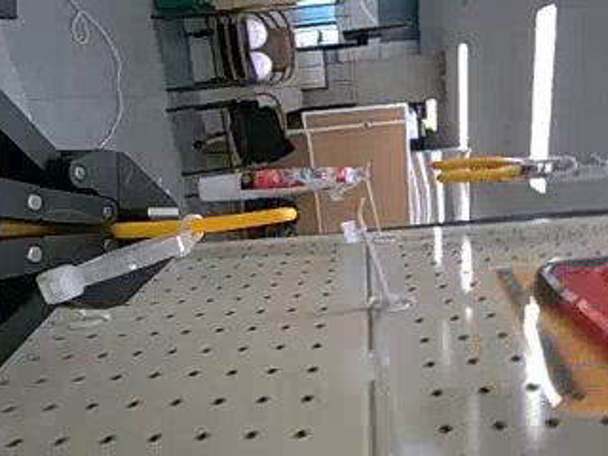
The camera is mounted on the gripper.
In this image, the depth of the surface at x=242, y=56 is roughly 289.6 cm.
The distance from the camera to the surface at x=352, y=253 is 49.2 cm.
Relative to the camera, the surface at x=323, y=211 sits at a depth of 362.9 cm.
